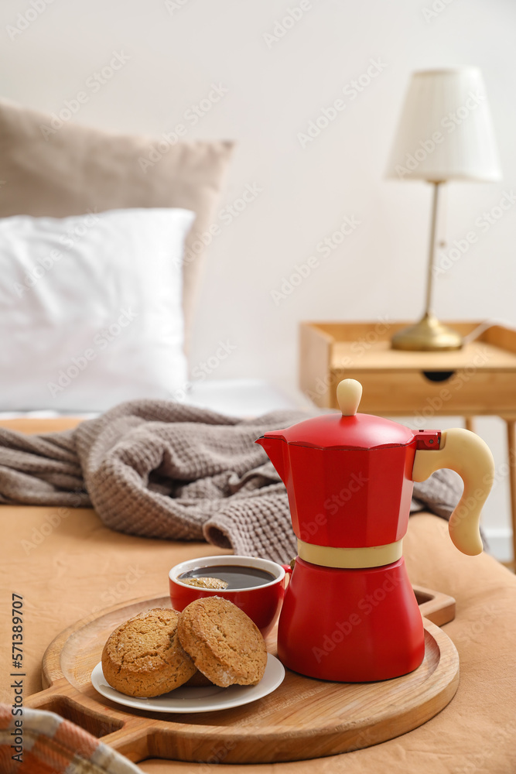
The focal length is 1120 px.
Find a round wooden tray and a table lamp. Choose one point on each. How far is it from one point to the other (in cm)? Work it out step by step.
Round wooden tray: pixel (258, 721), depth ≈ 69.3 cm
Table lamp: pixel (438, 160), depth ≈ 192.2 cm
Gap in the image plane ≈ 67.3 cm
Depth gap = 192.2 − 69.3 = 122.9 cm
Total distance = √(gap in the image plane² + depth gap²) = √(67.3² + 122.9²) = 140.1 cm
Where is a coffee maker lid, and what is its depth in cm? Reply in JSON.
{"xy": [346, 426], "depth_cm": 74.5}
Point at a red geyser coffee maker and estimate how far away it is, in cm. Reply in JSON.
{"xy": [363, 535], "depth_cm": 74.8}
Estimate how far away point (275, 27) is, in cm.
216.2
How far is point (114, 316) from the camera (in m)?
1.68
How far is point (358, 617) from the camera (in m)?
0.75
